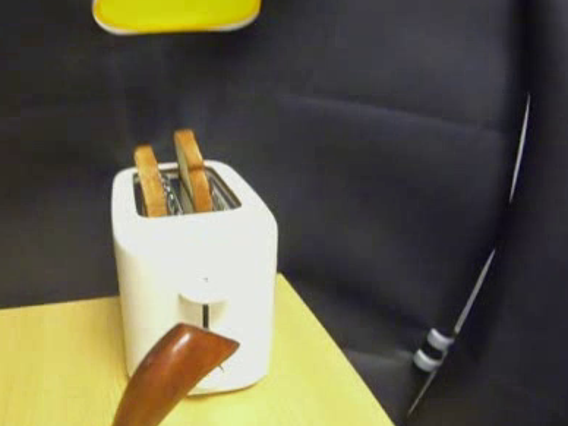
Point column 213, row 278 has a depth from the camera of 30 cm.
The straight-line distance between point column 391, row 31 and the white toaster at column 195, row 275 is 35 cm.
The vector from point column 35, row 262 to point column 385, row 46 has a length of 45 cm.
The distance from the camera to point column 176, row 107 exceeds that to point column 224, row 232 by 12 cm.
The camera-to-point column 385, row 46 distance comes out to 45 cm.
